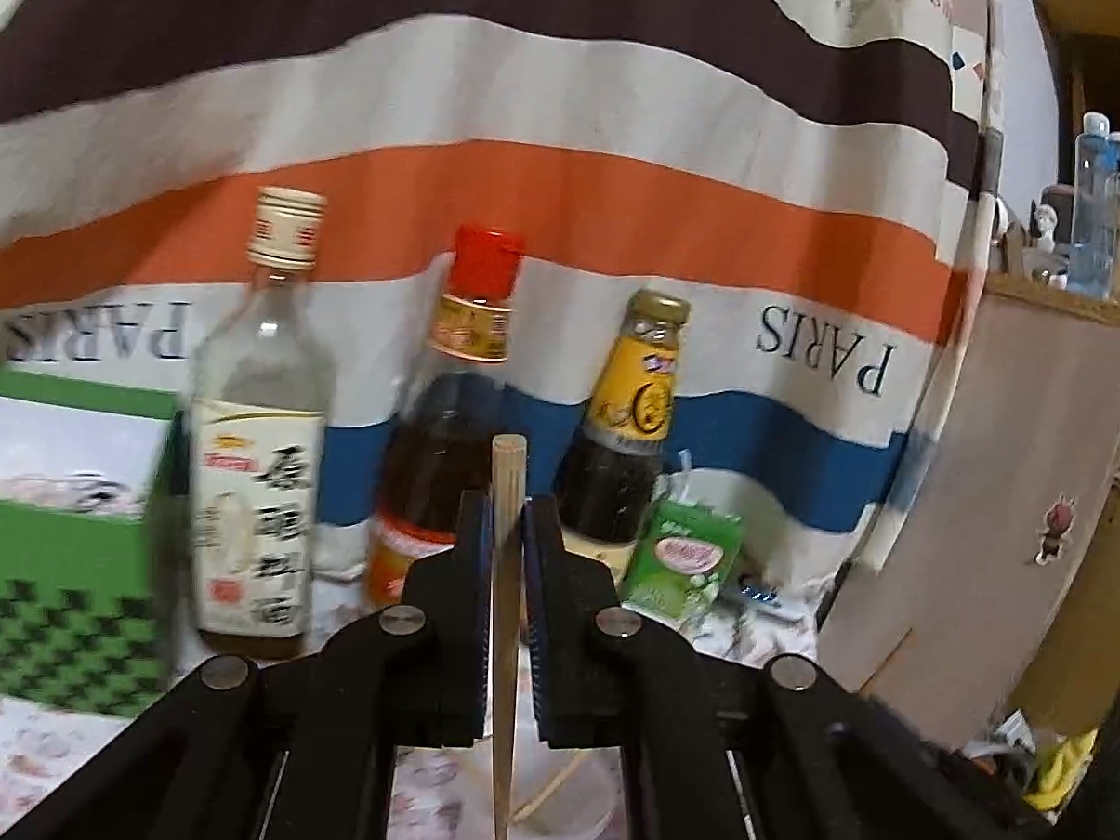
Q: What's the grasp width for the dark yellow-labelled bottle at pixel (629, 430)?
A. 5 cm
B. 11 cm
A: A
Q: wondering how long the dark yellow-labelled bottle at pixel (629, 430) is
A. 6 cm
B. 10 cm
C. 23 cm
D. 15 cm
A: D
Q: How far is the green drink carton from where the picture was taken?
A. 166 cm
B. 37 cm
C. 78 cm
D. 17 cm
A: B
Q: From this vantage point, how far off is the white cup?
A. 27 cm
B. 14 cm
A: A
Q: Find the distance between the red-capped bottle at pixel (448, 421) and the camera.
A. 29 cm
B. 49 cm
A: A
